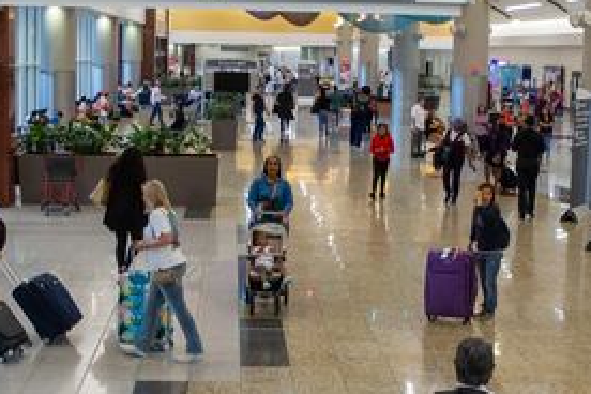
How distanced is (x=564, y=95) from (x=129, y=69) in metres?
22.3

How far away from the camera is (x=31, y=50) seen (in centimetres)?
2910

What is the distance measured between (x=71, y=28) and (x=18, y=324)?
813 inches

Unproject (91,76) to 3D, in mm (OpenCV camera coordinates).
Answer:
(-6880, -4071, 37577)

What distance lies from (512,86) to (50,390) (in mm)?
59019

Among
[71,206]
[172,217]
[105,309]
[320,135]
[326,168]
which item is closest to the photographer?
[172,217]

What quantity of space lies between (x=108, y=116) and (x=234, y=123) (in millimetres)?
3978

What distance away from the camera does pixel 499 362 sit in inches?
369

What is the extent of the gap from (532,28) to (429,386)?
57.4 metres

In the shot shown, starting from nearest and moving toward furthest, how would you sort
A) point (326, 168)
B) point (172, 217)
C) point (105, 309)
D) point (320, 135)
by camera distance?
1. point (172, 217)
2. point (105, 309)
3. point (326, 168)
4. point (320, 135)

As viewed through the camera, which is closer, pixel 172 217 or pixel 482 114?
pixel 172 217

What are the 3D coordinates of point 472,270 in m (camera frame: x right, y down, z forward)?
(1.67, 0.70, 10.63)

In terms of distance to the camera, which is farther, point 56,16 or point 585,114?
point 56,16

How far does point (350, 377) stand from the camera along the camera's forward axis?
28.6ft

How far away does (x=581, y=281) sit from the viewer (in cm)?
1290

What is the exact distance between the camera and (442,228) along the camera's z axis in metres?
16.7

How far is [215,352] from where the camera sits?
9.41 meters

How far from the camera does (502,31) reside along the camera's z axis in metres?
70.0

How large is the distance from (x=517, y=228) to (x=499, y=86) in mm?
50048

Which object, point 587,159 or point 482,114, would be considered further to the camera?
point 482,114

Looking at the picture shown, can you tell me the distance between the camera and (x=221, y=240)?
14985mm

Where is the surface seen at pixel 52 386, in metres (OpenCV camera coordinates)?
(-1.81, 1.41, 8.38)

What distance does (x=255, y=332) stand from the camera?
1012cm
